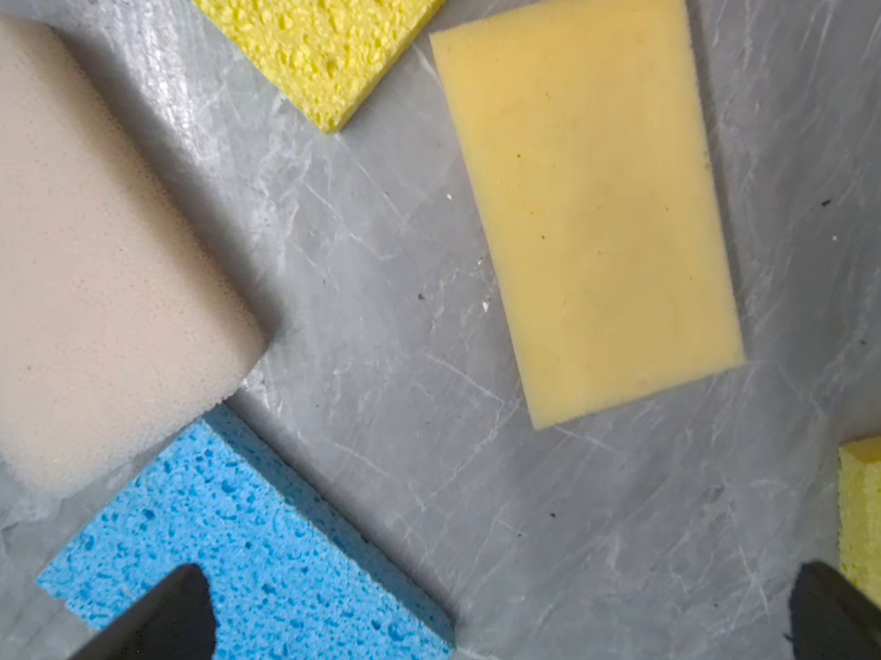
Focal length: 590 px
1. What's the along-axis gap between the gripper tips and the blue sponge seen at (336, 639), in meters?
Estimated 0.065 m.
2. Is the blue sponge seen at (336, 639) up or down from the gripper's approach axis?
The gripper should go down.
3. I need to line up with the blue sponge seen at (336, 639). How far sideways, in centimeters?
That's 5.9 cm left.
